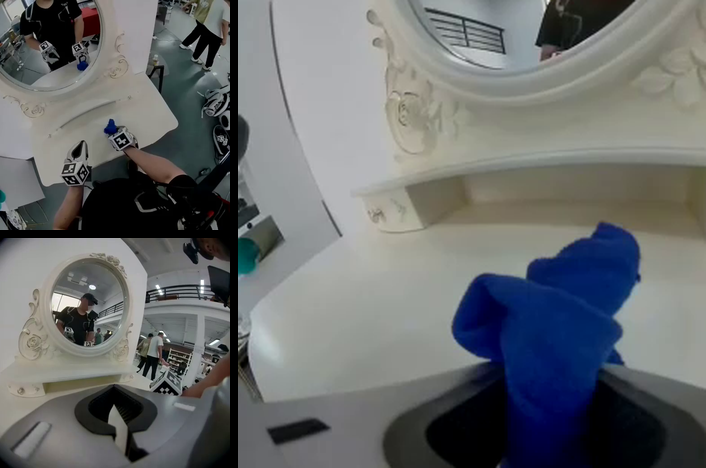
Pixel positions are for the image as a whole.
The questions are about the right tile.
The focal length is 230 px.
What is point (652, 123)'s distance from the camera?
0.19 meters

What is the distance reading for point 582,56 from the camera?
19.6 cm

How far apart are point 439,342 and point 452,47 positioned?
0.41m

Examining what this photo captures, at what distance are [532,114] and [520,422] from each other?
31.9cm

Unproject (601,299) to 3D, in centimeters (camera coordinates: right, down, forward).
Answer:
(4.8, 2.5, 7.4)

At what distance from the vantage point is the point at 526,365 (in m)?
0.07

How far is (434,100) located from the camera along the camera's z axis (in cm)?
37.7

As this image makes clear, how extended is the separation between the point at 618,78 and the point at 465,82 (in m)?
0.21

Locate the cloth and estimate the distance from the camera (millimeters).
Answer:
(550,345), 68 millimeters

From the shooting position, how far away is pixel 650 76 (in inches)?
6.55

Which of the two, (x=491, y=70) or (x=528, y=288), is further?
(x=491, y=70)

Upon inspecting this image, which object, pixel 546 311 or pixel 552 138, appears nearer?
pixel 546 311

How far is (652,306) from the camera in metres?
0.11

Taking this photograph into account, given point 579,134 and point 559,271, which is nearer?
point 559,271

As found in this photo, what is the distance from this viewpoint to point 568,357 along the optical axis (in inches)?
2.54

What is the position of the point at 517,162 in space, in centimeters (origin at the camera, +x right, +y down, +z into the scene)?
(3.9, -6.7, 20.7)

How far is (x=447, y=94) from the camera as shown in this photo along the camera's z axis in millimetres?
351

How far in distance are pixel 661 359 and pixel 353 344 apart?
24.8cm
